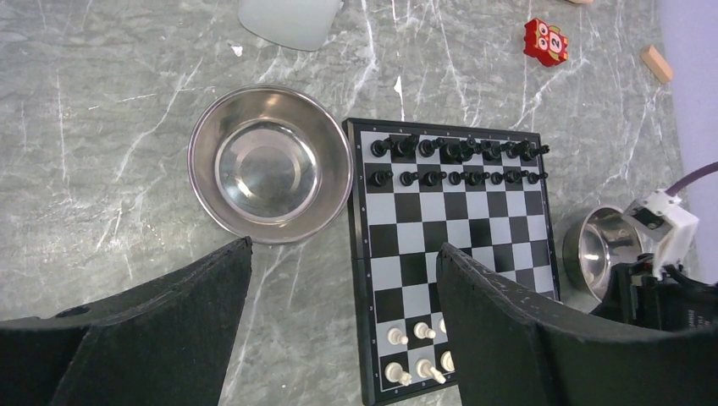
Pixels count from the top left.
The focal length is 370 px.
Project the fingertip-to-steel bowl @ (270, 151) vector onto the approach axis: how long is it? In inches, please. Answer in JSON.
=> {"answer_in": 6.9}
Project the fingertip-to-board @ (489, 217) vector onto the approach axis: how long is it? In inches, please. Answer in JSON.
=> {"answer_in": 7.1}
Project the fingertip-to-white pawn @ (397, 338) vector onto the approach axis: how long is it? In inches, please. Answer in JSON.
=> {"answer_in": 1.7}
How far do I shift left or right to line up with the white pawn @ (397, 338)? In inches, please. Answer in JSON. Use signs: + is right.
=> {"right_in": 1.7}
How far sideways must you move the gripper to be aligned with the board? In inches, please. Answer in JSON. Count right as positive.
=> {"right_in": 6.3}
